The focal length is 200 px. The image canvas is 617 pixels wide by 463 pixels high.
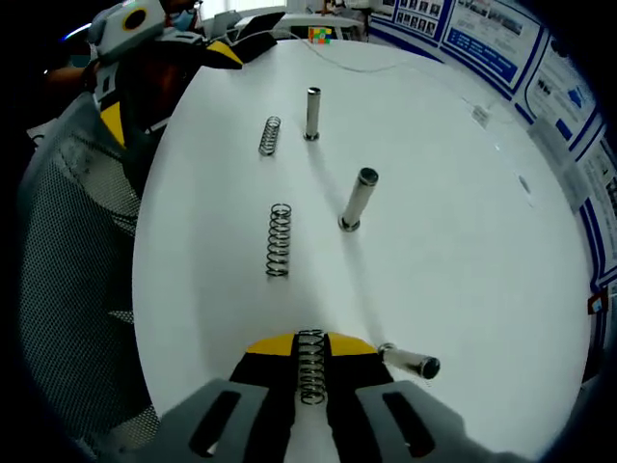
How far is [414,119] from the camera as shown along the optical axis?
231 millimetres

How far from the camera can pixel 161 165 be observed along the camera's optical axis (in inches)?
7.11

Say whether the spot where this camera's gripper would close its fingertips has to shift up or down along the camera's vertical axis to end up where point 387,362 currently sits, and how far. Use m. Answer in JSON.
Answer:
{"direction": "down", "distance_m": 0.021}

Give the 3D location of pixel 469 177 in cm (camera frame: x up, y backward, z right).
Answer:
(7.6, -19.4, 19.9)

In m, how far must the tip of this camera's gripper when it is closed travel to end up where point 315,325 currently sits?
0.004

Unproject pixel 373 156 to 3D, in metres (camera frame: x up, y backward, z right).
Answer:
(0.083, -0.190, 0.063)

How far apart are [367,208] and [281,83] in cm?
25.7

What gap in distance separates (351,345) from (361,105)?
0.279 meters

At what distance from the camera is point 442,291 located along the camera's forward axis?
0.139 metres

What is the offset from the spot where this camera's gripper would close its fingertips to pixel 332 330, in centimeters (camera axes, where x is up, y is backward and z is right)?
(-0.1, -0.1, 0.9)

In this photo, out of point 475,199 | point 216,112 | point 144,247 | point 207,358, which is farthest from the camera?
point 216,112

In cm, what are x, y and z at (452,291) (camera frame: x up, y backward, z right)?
(-4.6, -13.9, 12.0)

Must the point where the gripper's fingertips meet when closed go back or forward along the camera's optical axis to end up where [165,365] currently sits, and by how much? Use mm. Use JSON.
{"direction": "back", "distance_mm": 20}

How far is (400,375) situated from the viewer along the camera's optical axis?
11.3 centimetres

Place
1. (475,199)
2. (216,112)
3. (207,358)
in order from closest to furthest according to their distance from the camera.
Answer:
(207,358) → (475,199) → (216,112)

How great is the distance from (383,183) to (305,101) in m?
0.160

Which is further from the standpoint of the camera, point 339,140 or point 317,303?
point 339,140

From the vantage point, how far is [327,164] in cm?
18.2

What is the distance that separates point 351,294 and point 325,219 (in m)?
0.061

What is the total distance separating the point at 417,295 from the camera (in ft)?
0.453

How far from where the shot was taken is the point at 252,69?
286 mm

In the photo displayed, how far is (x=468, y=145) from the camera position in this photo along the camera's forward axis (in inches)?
8.84

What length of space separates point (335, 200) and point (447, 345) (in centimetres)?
15.8

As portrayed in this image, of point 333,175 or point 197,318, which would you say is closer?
point 197,318

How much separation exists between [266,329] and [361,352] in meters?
0.072

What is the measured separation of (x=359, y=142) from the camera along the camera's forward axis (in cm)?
19.8

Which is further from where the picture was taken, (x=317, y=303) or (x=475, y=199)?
(x=475, y=199)
